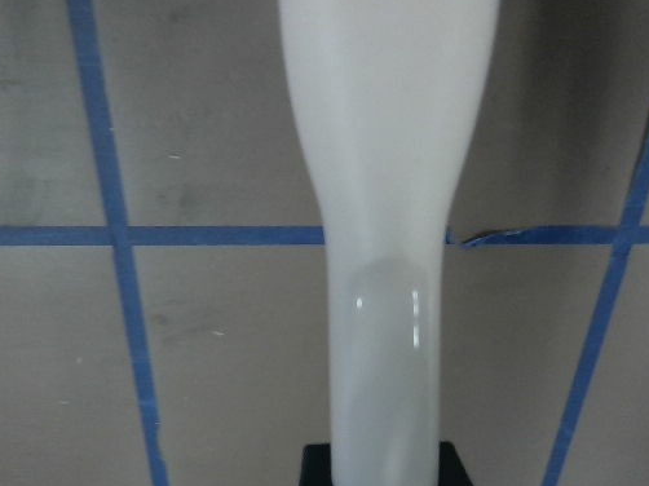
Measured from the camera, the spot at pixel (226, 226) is 27.5 centimetres away.
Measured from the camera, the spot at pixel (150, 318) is 29.8 centimetres away.
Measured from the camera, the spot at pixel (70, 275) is 28.6 centimetres away.
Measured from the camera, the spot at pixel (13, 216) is 27.0 centimetres away.
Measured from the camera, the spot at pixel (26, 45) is 23.6 centimetres away.
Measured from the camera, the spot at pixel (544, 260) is 28.6 centimetres away.
